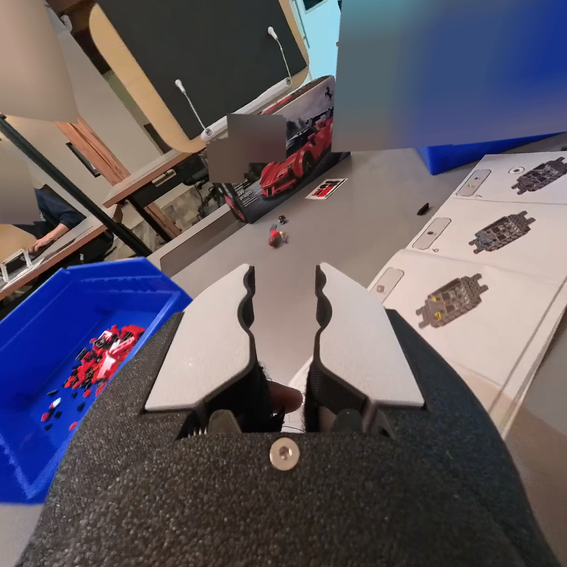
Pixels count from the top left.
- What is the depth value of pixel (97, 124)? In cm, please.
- approximately 465 cm
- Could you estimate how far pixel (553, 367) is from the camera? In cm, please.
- approximately 15 cm
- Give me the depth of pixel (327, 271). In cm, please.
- approximately 12 cm
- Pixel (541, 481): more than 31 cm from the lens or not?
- no
